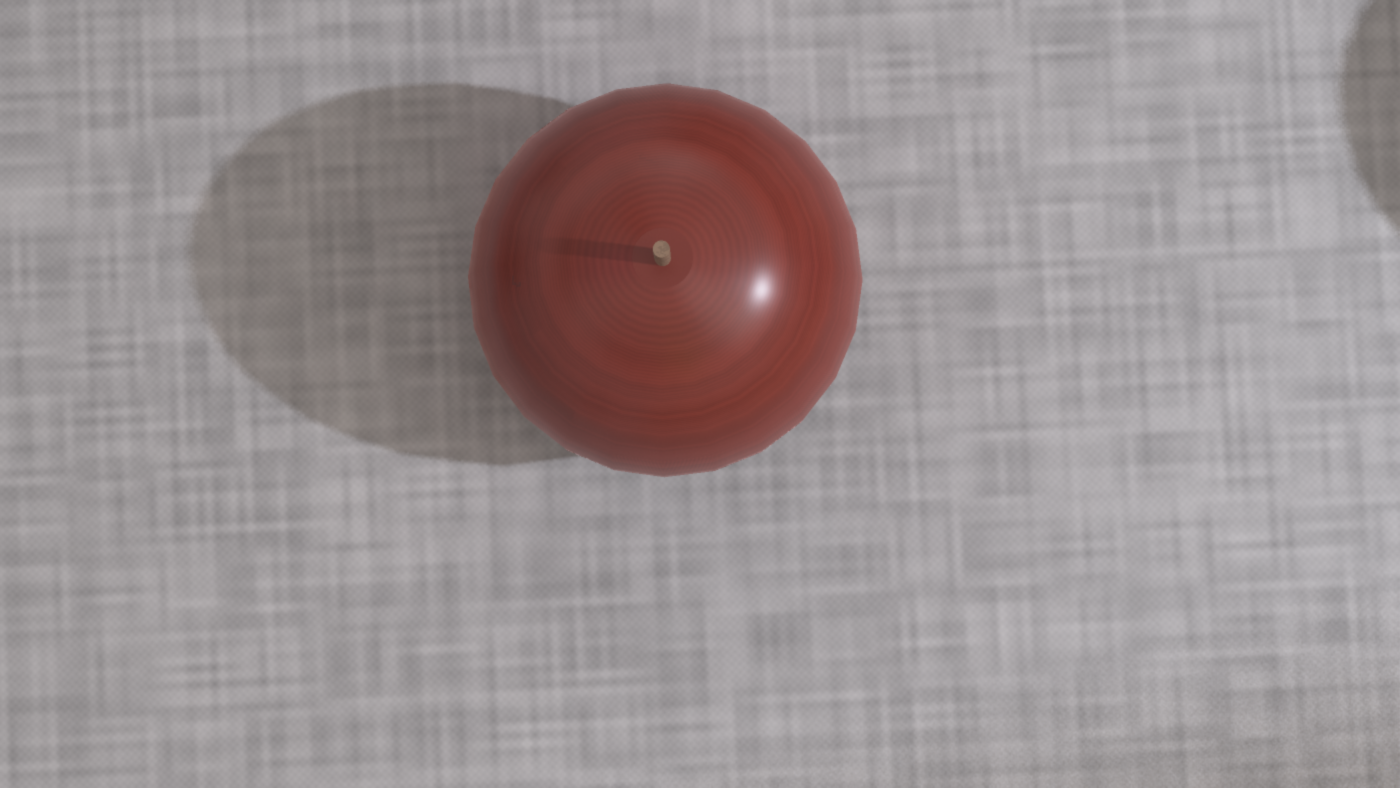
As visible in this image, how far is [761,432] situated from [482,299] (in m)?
0.049

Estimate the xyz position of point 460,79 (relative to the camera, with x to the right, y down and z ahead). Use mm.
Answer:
(-43, -56, 414)

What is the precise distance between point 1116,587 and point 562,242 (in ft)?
0.399

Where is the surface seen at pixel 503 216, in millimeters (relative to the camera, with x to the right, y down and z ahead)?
(-31, -28, 364)

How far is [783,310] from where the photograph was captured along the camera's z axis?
35.7cm

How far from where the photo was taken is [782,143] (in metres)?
0.366

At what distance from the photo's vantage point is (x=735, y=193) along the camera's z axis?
1.165ft

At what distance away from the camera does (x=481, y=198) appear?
0.412m

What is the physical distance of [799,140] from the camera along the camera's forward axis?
37.3 cm

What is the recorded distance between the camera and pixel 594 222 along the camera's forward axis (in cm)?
35.4

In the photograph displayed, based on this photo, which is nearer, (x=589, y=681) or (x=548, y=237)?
(x=548, y=237)

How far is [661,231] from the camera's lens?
1.155 feet

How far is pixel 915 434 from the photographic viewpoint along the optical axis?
1.342ft

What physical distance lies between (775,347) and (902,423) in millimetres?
58

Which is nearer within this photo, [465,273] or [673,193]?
[673,193]

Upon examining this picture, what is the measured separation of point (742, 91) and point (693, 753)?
0.117 meters

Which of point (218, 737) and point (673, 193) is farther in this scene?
point (218, 737)

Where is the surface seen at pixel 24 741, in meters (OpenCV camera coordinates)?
(-0.118, 0.061, 0.405)

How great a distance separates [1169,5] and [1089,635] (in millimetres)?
113

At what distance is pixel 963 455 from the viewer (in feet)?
1.341

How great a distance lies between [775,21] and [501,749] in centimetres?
13.7
